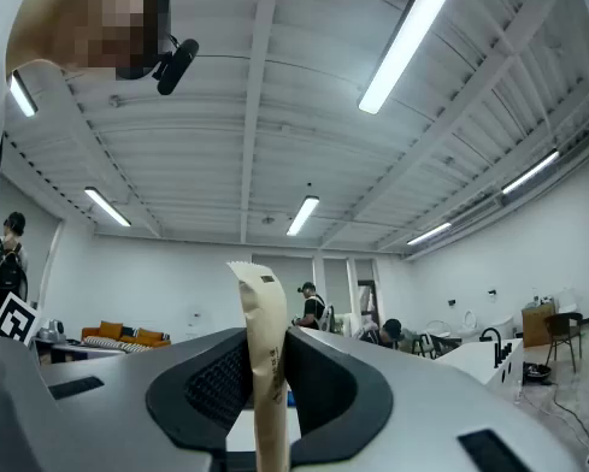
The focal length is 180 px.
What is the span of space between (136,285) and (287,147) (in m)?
4.14

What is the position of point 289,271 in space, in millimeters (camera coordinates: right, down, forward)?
(-110, 870, 4397)

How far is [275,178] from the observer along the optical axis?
243.9 centimetres

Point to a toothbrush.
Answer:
(260,296)

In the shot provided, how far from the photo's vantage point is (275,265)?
4.35m

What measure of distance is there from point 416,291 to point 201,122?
20.389ft

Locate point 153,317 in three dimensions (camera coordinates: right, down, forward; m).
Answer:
(-2.941, 1.740, 2.986)

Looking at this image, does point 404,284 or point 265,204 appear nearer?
point 265,204

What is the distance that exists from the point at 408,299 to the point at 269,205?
15.511 ft

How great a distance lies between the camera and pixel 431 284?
4280 millimetres

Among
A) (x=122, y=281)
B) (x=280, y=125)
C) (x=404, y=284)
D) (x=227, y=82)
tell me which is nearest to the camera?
(x=227, y=82)

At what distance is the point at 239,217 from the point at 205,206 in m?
0.67

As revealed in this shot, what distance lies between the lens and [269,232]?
13.282 feet

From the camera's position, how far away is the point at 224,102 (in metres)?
1.38

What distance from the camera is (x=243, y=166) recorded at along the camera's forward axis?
1.94 m

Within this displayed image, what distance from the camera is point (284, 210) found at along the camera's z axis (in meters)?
3.20

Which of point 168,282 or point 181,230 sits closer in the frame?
point 168,282

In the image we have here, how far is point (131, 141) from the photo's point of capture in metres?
1.49
